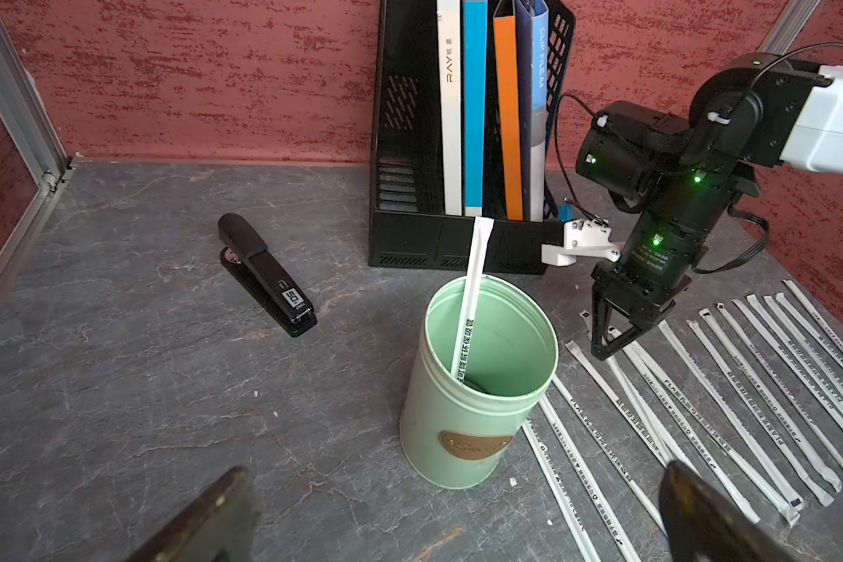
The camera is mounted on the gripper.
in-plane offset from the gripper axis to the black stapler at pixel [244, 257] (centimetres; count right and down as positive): (-22.8, 11.6)
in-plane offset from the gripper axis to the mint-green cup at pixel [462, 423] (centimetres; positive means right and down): (0.5, 14.6)
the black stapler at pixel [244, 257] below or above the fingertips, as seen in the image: above
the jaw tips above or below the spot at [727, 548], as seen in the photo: above
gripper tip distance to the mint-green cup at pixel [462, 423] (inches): 8.2
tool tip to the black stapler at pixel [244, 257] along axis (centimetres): 32.9
